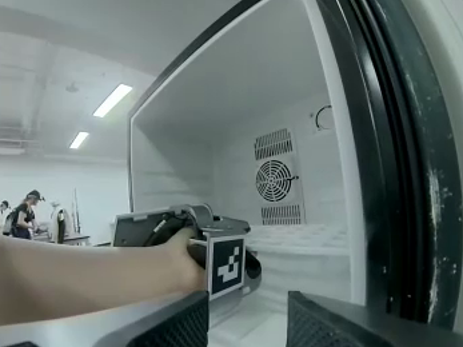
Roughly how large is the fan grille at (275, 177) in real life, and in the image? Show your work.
Real size ≈ 7.9 cm
Edge pixels: (275, 160), (275, 202)
Apparent size = 202 - 160 = 42 px
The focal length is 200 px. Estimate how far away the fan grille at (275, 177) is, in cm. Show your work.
Depth = focal length * real size / apparent size = 200 * 7.9 / 42 = 37.6 cm
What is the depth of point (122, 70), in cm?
238.6
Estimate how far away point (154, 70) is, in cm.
139.5
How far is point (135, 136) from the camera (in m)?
0.349
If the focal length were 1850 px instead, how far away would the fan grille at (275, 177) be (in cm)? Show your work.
Depth = focal length * real size / apparent size = 1850 * 7.9 / 42 = 348.0 cm
